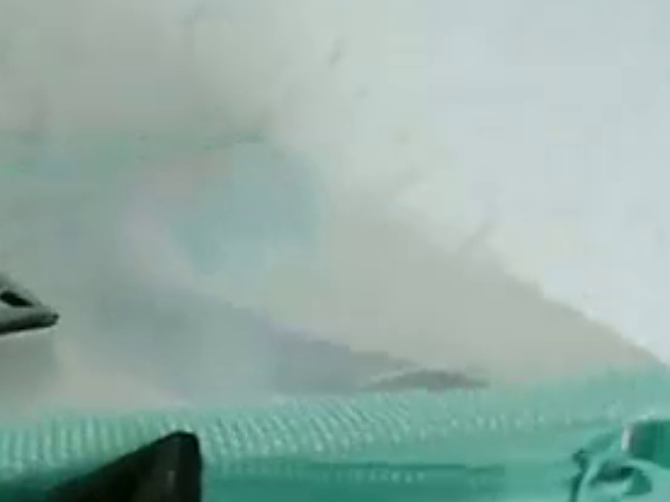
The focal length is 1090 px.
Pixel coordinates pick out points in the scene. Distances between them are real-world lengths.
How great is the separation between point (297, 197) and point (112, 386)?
80 millimetres

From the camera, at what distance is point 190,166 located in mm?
329

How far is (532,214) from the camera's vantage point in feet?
1.13

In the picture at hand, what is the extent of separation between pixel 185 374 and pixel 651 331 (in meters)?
0.14

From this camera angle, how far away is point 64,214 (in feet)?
1.04

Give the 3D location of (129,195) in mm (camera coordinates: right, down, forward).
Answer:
(-61, -17, 323)

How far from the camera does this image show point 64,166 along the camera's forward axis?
322 mm

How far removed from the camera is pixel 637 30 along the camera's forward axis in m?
0.37

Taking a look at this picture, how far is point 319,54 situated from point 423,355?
0.10 meters

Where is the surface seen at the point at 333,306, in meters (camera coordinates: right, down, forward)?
(0.000, 0.017, 0.324)

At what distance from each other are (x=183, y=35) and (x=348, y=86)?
5.3 centimetres

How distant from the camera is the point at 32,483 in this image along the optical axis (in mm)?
134

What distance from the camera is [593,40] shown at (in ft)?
1.19

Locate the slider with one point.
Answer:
[632, 459]

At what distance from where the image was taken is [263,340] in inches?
12.32
